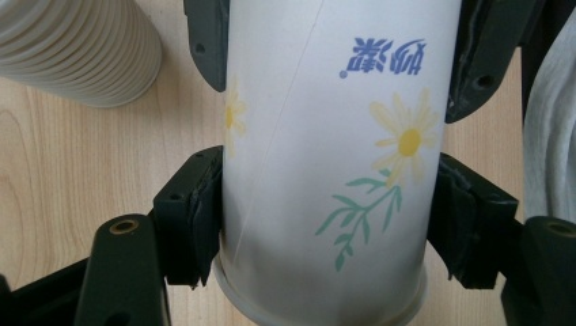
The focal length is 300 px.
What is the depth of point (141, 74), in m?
0.174
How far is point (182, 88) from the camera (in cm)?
19.2
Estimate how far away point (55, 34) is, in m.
0.109
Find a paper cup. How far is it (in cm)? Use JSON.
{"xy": [341, 64], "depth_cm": 5.0}
